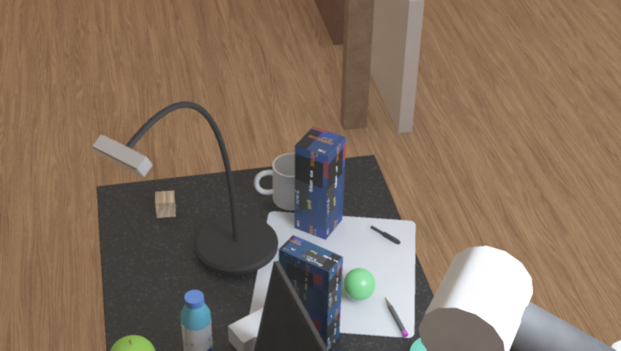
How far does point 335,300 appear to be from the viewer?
1.60 meters

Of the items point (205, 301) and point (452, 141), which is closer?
point (205, 301)

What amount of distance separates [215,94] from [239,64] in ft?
0.74

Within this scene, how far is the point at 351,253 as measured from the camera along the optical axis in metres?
1.83

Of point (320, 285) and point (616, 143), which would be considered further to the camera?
point (616, 143)

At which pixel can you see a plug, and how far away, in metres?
(387, 235), 1.857 metres

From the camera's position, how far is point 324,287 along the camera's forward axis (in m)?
1.56

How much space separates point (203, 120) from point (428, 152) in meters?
0.82

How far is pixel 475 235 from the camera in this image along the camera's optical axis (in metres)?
3.16

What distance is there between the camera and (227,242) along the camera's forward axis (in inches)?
71.79

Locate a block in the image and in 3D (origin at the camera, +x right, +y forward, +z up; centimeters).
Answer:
[165,204], at (-27.3, 188.5, -5.4)

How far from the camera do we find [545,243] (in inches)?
123.45

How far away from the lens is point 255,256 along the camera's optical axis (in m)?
1.80

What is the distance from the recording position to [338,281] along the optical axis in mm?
1578

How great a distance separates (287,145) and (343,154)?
172.9cm

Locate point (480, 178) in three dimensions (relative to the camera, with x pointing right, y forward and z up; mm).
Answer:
(573, 3389, -9)

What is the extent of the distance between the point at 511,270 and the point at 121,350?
0.65 m

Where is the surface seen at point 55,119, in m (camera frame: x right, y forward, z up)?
(-0.922, 3.622, 0.202)
